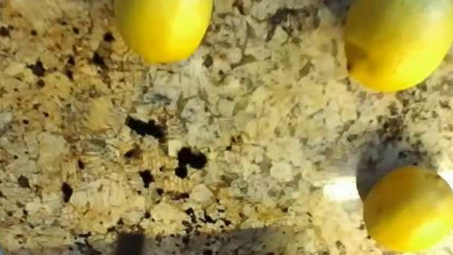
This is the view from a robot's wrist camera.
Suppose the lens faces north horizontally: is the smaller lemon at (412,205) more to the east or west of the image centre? East.
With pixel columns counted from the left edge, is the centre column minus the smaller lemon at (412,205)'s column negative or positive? Negative.
